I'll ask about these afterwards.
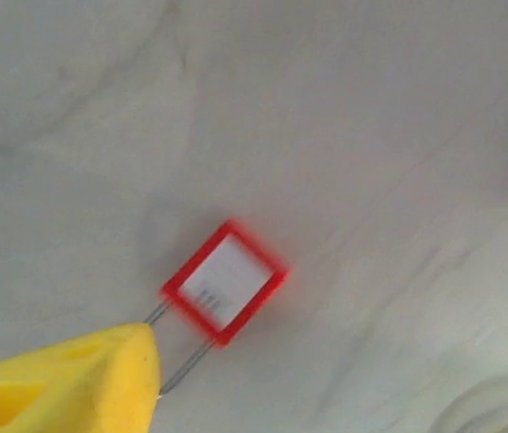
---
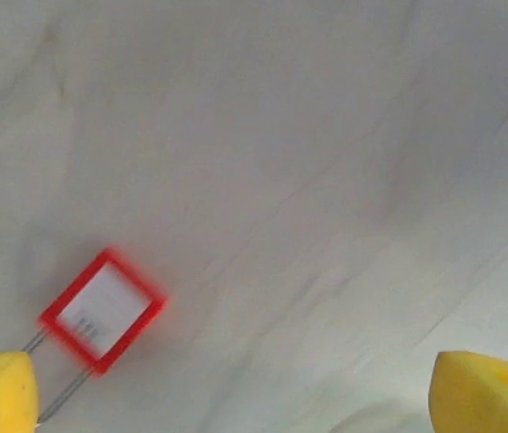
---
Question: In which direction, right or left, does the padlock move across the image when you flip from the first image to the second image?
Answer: left

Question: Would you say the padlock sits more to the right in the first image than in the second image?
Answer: yes

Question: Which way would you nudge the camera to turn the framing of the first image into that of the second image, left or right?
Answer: right

